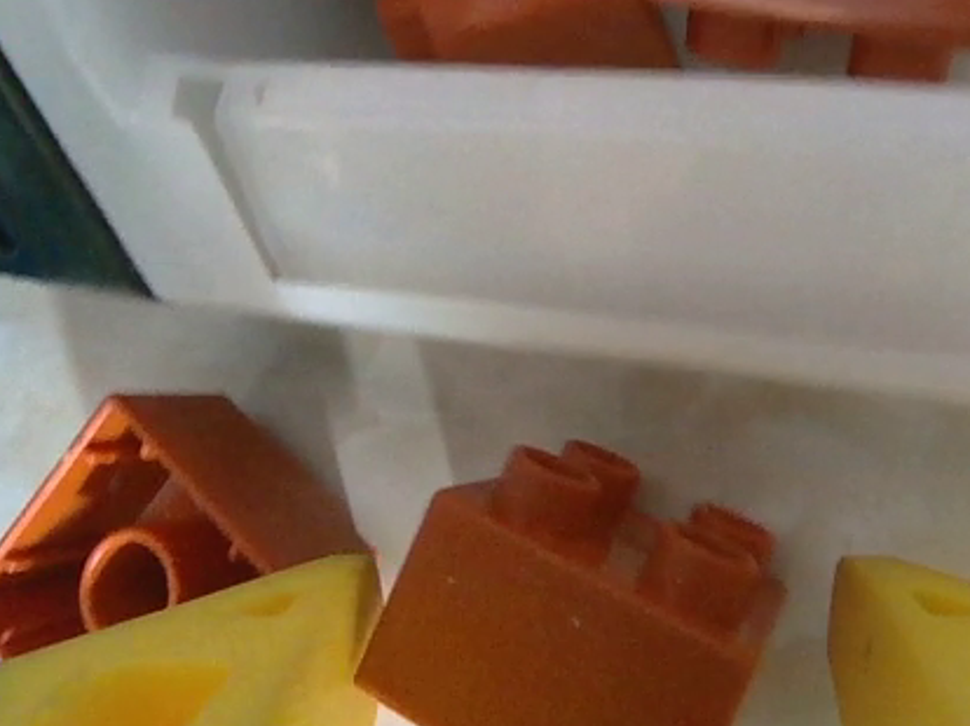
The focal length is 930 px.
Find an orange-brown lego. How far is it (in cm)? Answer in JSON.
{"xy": [572, 638], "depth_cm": 7.6}
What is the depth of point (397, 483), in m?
0.117
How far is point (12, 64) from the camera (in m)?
0.075
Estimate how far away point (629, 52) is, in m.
0.089
